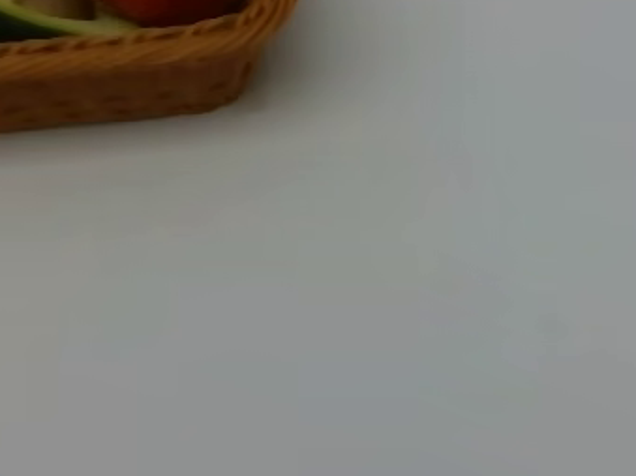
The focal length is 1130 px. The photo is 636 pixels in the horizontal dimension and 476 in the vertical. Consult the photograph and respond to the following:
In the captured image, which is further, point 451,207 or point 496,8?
point 496,8

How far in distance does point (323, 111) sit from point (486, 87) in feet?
0.258

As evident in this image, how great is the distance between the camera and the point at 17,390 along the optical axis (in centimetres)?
45.0

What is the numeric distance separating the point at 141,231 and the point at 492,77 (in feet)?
0.602

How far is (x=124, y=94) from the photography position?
1.694 ft

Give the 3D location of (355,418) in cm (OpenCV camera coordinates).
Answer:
(1.4, 6.8, 42.7)

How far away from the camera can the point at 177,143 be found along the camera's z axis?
0.533 metres

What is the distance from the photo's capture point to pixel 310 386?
0.438 m

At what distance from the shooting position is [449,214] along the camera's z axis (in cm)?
48.9

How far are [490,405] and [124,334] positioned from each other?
0.493 ft

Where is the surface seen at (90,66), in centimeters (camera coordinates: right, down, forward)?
(-9.7, -7.3, 47.9)

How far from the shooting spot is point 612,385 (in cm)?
42.7

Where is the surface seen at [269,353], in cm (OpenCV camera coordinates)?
(-1.9, 4.6, 45.0)

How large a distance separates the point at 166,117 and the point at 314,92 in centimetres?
7.3

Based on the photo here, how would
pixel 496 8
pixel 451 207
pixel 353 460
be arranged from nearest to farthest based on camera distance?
pixel 353 460
pixel 451 207
pixel 496 8

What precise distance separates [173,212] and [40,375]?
0.096 m

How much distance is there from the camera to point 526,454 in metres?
0.412

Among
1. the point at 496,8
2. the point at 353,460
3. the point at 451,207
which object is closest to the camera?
the point at 353,460

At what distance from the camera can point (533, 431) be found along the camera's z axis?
41.7 centimetres

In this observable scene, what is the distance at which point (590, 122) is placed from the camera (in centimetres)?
51.8

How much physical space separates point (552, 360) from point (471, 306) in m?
0.039

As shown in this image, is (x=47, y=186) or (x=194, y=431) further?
(x=47, y=186)
